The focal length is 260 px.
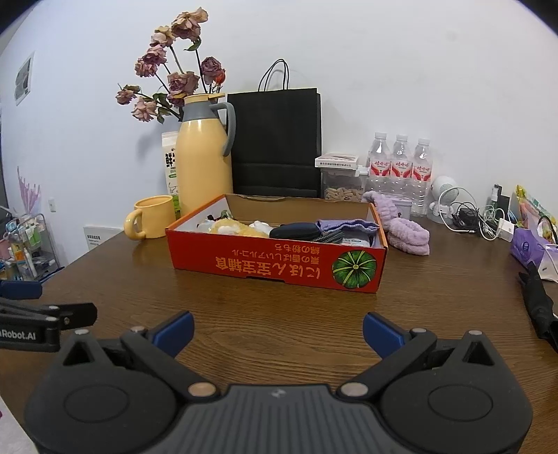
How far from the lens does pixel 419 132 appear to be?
23.51 inches

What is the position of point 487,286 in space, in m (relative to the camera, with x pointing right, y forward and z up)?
(0.356, 0.337, -0.059)

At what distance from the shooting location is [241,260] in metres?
0.36

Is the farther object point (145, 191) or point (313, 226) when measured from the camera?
point (145, 191)

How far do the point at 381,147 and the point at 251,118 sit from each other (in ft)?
1.17

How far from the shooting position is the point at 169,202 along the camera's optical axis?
1.734 feet

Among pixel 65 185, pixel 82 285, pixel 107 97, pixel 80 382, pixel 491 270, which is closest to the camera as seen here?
pixel 80 382

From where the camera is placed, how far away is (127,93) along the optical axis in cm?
57.3

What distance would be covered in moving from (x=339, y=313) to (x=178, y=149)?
0.49 metres

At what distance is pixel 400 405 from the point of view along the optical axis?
0.05 metres

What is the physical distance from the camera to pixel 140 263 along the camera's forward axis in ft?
1.40

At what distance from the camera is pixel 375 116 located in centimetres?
61.6

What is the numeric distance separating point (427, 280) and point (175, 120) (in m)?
0.87

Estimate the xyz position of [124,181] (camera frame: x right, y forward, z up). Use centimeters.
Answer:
(-65.3, 92.3, 29.7)

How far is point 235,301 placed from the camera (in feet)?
1.09

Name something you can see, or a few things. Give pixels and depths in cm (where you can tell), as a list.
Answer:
- clear snack tub (344, 182)
- orange cardboard box (276, 262): 35.2 cm
- black folded umbrella (539, 304)
- lilac fluffy band (406, 236)
- dark pouch (295, 231): 36.4 cm

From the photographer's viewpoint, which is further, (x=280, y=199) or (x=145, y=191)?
(x=145, y=191)

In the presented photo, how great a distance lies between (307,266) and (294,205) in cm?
23.0
